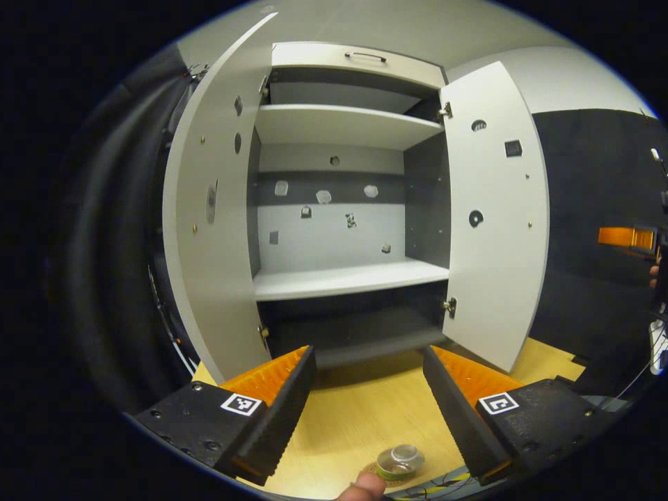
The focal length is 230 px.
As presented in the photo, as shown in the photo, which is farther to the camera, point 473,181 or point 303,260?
point 303,260

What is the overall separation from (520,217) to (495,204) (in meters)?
0.07

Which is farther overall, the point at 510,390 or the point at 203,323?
the point at 203,323

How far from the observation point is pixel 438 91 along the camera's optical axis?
1.415ft

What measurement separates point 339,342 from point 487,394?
1.568ft

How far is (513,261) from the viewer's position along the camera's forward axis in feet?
0.99

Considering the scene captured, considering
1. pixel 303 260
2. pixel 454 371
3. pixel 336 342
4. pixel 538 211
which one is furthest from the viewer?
pixel 303 260

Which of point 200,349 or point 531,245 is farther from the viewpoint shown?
point 531,245

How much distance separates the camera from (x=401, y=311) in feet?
2.12

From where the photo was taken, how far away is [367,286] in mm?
456

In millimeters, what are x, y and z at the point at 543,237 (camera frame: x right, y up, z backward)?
(330, 26, -237)

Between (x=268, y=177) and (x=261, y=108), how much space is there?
10.23 inches

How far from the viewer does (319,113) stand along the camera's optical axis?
430mm

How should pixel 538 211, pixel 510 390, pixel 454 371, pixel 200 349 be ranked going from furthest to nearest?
pixel 538 211, pixel 200 349, pixel 454 371, pixel 510 390

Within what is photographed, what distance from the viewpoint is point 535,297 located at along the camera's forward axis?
249 millimetres

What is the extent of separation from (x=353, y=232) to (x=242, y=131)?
1.571 feet

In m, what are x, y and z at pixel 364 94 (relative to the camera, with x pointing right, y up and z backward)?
(0.068, 0.557, -0.534)

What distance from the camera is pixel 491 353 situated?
1.065 ft

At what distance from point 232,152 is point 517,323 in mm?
564

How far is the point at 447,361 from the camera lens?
0.354 feet

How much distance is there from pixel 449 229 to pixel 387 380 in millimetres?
468

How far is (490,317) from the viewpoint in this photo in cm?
34.3

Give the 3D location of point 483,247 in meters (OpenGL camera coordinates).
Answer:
(0.298, 0.009, -0.374)
